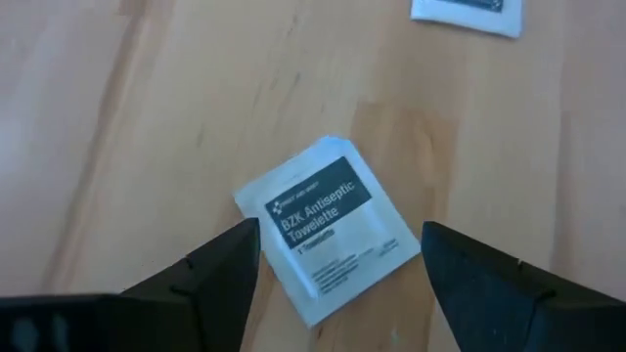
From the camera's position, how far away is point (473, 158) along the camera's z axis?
0.13 metres

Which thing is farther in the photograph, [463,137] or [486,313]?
[463,137]

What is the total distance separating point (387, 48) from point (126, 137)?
11.5 centimetres

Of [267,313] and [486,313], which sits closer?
[486,313]

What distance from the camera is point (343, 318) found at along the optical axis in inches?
4.60

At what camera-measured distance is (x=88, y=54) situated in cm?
13.3

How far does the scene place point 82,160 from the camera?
0.12m

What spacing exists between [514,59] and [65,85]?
0.633ft

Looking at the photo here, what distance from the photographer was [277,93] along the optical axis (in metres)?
0.13

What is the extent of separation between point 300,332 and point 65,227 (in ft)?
0.32

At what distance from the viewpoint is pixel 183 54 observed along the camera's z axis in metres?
0.13

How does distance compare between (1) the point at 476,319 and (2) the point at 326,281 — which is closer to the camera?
(1) the point at 476,319

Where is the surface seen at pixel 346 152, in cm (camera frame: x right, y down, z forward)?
(1.2, -1.1, 12.7)

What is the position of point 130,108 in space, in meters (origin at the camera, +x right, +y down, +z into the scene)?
(-0.076, -0.029, 0.129)

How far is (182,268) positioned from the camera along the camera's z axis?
0.229 feet

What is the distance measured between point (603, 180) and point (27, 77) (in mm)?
242

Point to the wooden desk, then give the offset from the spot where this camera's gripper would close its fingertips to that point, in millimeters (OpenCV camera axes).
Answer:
(147, 127), offset (-79, -40, 18)

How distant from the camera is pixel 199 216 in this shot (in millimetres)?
122
